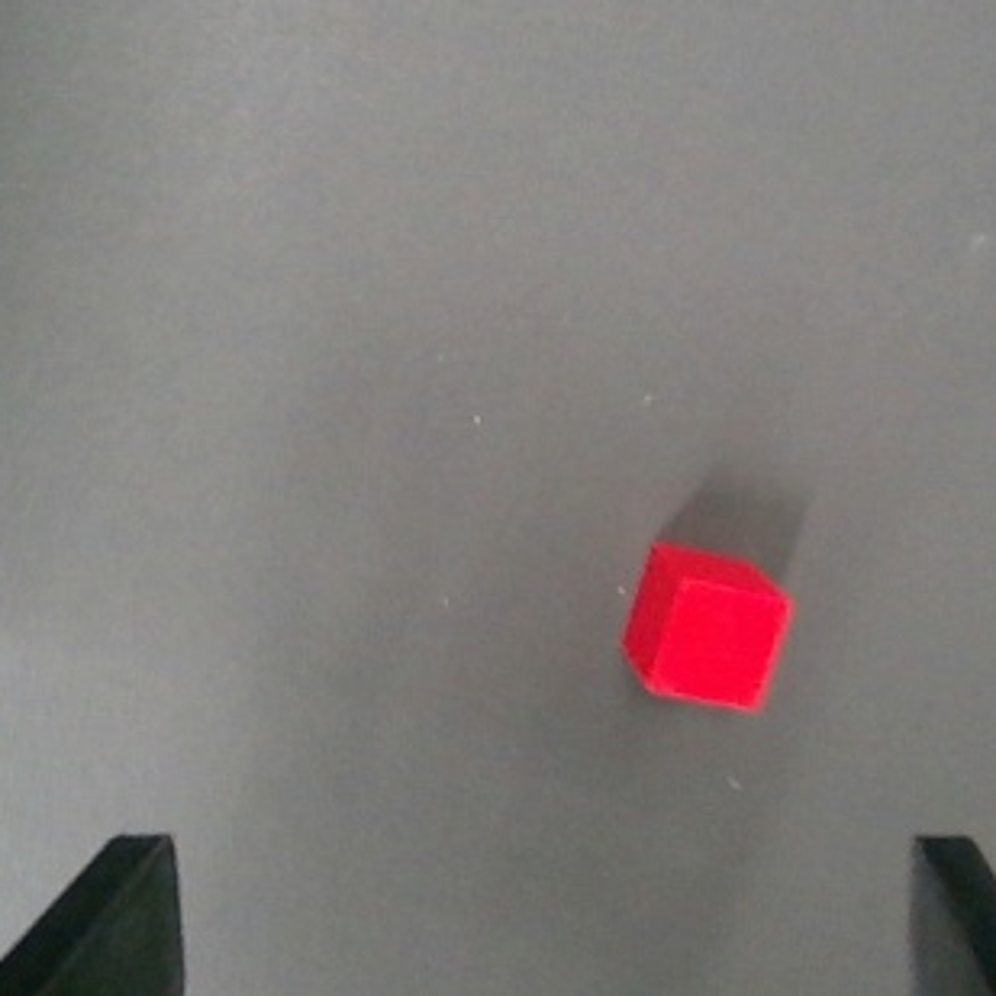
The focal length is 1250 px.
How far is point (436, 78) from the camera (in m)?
0.340
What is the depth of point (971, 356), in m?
0.391
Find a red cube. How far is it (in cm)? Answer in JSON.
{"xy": [710, 617], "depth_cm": 35.3}
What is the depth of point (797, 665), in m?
0.403
